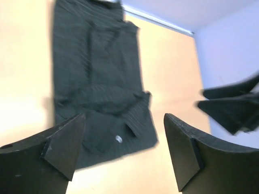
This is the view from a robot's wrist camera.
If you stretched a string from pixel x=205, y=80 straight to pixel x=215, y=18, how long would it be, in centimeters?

Around 27.4 centimetres.

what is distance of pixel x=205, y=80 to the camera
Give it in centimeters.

That's 76.1 centimetres.

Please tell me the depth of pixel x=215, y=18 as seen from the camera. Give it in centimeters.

Depth: 67.0 centimetres.

